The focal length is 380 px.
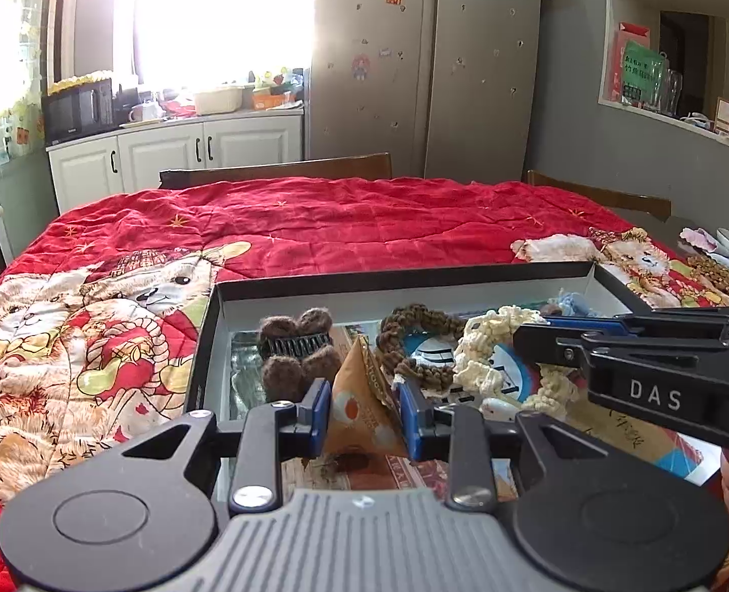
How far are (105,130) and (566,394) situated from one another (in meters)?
1.988

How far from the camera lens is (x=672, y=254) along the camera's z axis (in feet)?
1.380

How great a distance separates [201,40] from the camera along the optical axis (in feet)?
5.273

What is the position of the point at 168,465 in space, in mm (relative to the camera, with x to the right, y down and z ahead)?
(-40, 35, 64)

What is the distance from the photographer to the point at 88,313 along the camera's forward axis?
10.21 inches

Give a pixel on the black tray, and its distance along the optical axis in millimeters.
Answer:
(207, 324), 204 millimeters

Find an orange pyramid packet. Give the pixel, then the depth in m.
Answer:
[361, 405], 0.145 m

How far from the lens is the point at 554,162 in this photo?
1.333 meters

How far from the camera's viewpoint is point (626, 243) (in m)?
0.446

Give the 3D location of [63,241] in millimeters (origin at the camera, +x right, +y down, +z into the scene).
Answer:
(-389, -71, 368)

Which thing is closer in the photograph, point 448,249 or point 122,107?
point 448,249

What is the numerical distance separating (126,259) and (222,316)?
0.193 meters

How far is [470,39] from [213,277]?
4.521 ft

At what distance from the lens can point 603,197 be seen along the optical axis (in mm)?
759

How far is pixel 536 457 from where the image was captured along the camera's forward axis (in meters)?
0.070

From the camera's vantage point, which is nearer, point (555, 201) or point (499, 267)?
point (499, 267)

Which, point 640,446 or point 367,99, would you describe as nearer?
point 640,446

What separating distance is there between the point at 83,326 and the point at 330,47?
124.7 centimetres

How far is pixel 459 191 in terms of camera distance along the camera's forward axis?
55.4 centimetres
